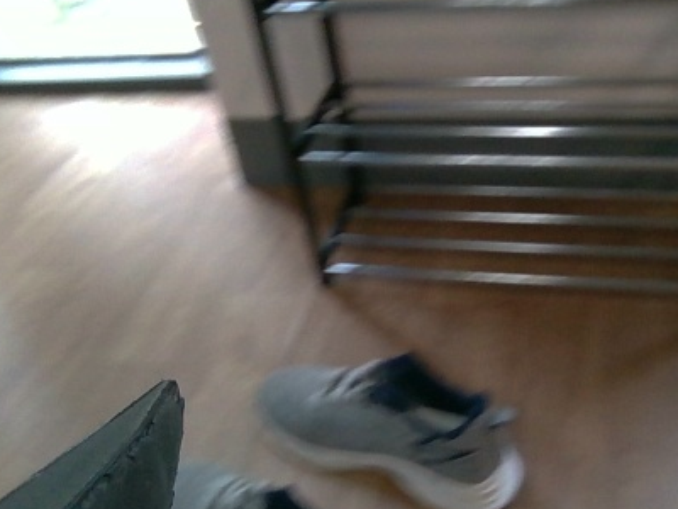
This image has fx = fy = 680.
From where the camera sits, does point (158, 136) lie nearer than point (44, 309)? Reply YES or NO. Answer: NO.
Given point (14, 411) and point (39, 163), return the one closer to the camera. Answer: Point (14, 411), I think.
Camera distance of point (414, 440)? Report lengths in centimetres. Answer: Maybe 61.0 cm.
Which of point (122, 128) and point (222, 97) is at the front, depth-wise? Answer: That's point (222, 97).
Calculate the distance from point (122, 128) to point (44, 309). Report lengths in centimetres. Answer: It comes to 51.6 cm.
